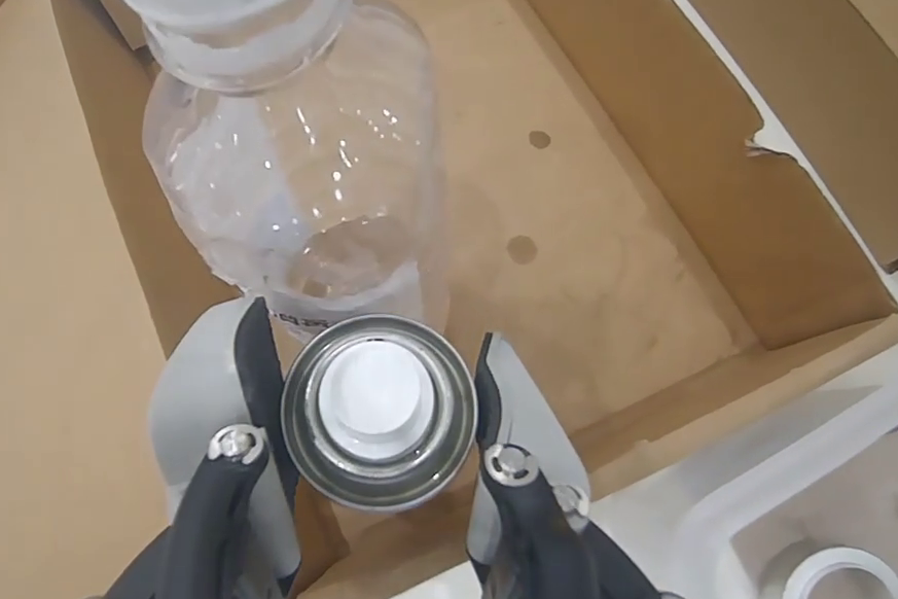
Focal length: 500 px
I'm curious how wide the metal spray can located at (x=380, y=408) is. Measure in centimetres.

4.3

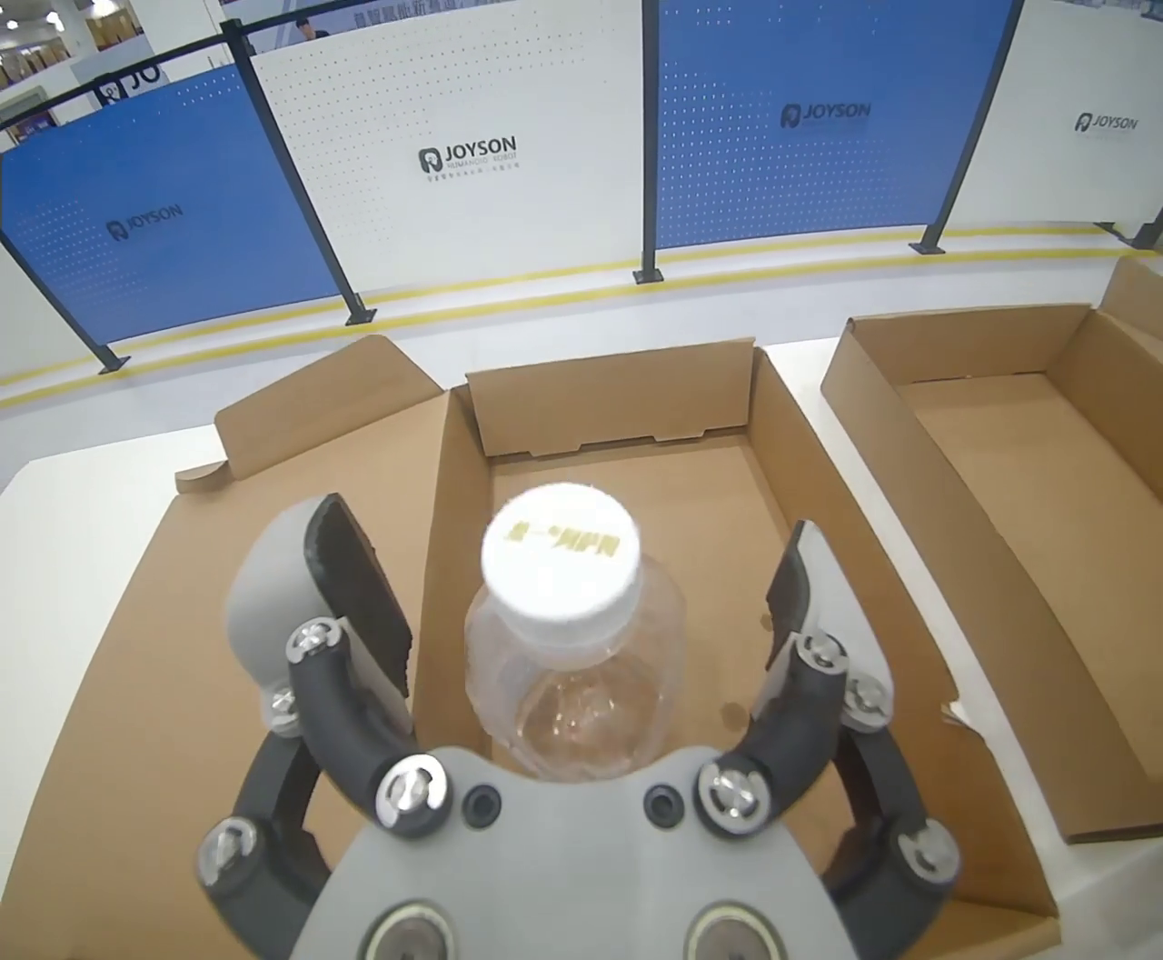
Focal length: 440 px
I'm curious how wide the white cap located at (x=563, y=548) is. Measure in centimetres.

2.7

